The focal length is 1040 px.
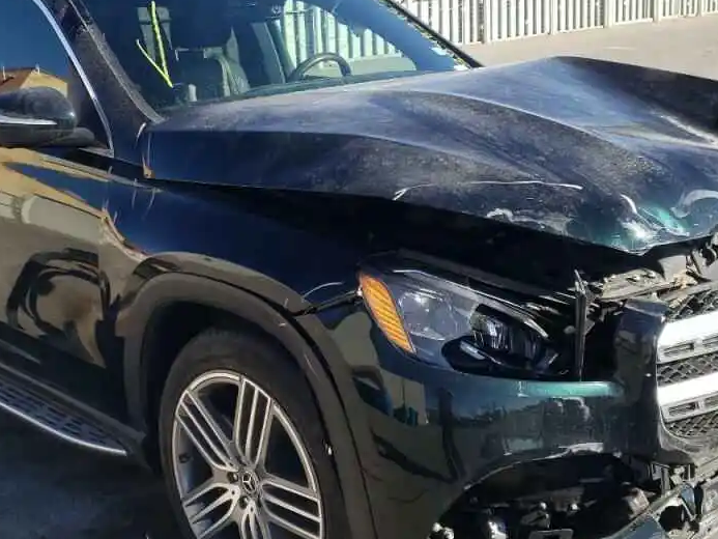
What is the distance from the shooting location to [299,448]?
2726 millimetres

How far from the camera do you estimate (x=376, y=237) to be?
259 centimetres

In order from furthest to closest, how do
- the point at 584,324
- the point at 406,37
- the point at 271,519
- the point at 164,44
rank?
the point at 406,37, the point at 164,44, the point at 271,519, the point at 584,324

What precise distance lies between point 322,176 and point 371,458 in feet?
2.39

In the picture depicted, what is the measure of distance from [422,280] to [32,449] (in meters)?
2.44

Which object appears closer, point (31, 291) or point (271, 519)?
point (271, 519)

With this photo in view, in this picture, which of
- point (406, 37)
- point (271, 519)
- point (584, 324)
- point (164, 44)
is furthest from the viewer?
point (406, 37)

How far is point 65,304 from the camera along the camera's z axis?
3473 mm

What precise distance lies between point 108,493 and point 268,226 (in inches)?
64.6

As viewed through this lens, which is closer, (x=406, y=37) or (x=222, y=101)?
(x=222, y=101)

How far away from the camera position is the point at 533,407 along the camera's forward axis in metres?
2.40

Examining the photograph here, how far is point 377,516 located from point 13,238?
1822 millimetres

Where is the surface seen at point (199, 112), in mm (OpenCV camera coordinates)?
(-507, -499, 3262)

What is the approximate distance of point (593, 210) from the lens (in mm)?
2553

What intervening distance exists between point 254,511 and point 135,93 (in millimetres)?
1379

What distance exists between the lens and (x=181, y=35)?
3646mm

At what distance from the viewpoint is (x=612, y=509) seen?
2.51 metres

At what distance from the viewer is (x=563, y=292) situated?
8.22 feet

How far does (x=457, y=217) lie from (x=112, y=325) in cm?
129

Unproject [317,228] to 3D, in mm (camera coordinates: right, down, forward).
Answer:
(-108, -106, 2681)

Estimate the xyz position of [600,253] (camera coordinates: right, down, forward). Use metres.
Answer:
(0.58, -0.04, 2.55)

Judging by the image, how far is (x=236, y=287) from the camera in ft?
9.08
